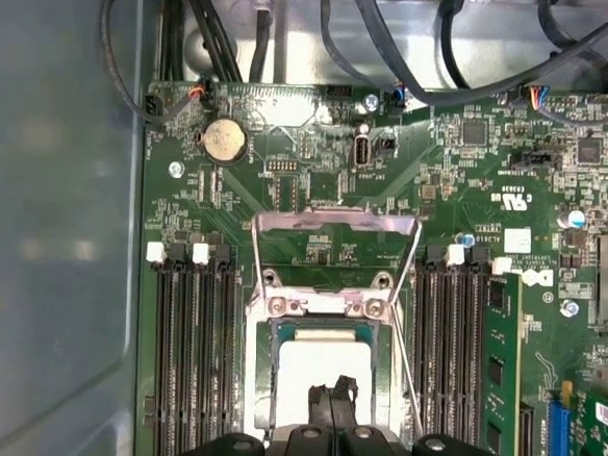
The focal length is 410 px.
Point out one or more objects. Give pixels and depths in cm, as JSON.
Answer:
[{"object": "cpu", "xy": [322, 361], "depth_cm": 19.2}, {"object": "motherboard", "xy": [473, 165], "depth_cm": 20.5}]

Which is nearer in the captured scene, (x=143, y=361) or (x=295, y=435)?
(x=295, y=435)

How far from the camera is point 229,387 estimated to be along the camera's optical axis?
198 millimetres

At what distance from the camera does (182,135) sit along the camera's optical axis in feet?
0.671

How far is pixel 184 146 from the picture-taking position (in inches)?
8.04

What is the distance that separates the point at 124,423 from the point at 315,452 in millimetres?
139

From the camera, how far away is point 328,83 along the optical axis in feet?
0.719

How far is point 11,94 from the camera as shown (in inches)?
4.52

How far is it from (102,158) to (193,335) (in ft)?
0.299

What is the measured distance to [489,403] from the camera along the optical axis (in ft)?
0.623

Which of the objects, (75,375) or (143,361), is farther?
(143,361)

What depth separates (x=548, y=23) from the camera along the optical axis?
7.63 inches

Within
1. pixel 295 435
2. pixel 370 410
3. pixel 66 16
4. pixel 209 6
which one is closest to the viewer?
pixel 295 435

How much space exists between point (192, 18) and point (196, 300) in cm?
15.1

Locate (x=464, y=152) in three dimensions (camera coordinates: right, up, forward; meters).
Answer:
(0.080, 0.038, 0.205)

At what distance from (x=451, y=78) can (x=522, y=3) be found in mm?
58

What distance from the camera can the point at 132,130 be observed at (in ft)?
0.643

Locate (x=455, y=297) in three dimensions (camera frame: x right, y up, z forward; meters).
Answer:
(0.074, -0.034, 0.199)
